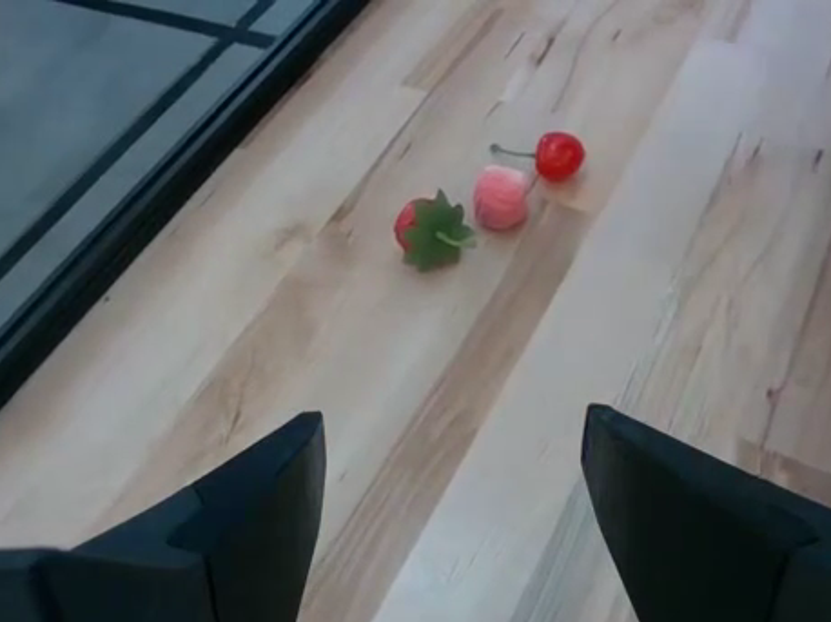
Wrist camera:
Query: Hauling the strawberry at pixel (432, 229) over to the cherry at pixel (557, 155), which side of the strawberry at pixel (432, 229) is the trailing side, left or right?
Result: left
Query: To push the cherry at pixel (557, 155) toward the strawberry at pixel (432, 229), should I put my hand on the right or left side of the cherry at pixel (557, 155), as seen from the camera?
Result: right
